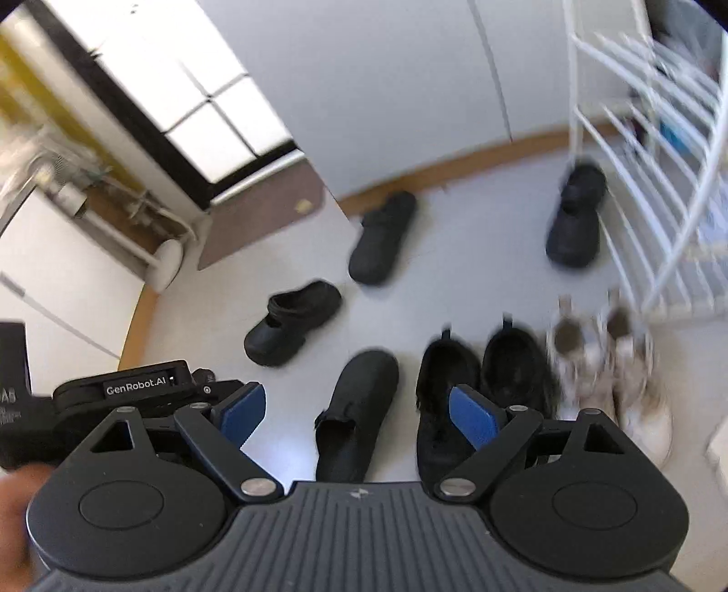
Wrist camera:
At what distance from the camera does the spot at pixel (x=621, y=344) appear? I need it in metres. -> approximately 0.402 m
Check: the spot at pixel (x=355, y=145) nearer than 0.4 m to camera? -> nope
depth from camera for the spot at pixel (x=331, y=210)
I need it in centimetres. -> approximately 101.3 cm
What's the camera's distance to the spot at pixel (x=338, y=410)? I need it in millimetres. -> approximately 547 mm
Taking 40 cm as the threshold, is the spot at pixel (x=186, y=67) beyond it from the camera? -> yep
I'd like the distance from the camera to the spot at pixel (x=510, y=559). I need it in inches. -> approximately 1.5 in
